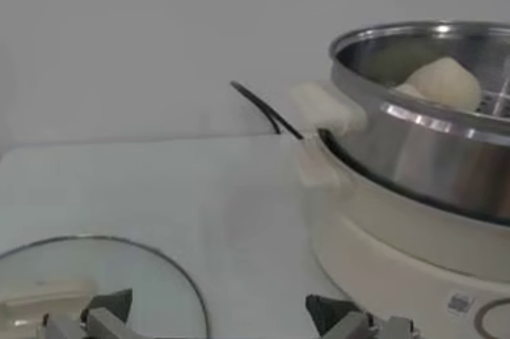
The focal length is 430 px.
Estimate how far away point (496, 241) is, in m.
0.318
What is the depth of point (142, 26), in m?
0.623
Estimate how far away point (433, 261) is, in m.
0.353
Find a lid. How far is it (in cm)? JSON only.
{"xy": [26, 326], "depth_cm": 36.2}
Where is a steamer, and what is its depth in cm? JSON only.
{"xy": [471, 152], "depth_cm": 29.7}
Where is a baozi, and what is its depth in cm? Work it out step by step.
Position in the image: (443, 81)
Edge pixels: (414, 71), (480, 91)
Apparent span = √((480 − 414)² + (91 − 71)²) = 69 px
Actual span ≈ 6.8 cm
Distance from the camera = focal length × actual span ÷ apparent span = 430 × 6.8 ÷ 69 = 42.4 cm
